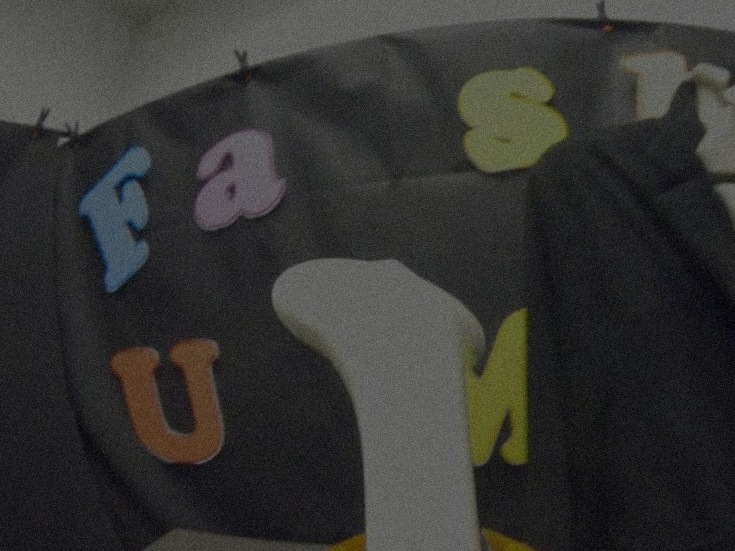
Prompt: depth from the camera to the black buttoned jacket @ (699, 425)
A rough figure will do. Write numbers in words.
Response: Twenty-six centimetres.

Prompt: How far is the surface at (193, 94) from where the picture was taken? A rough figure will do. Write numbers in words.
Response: Ninety-six centimetres.

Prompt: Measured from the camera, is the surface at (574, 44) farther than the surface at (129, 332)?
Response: No.

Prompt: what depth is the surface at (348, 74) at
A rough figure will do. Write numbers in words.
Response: Eighty-seven centimetres.

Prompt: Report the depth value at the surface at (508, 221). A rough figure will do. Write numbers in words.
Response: Seventy-six centimetres.

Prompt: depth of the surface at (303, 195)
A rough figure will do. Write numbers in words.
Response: Eighty-six centimetres.

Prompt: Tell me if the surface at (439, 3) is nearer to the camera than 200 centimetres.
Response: Yes.

